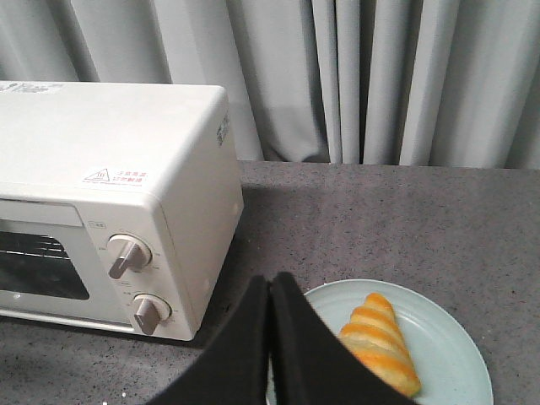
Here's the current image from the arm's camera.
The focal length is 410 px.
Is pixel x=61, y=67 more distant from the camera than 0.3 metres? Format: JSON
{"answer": true}
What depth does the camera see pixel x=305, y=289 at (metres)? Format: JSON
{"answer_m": 0.478}
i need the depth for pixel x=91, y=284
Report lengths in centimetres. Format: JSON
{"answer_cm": 38.7}
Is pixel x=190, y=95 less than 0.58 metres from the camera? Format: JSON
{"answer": true}
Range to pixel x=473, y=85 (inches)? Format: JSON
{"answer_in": 23.7}
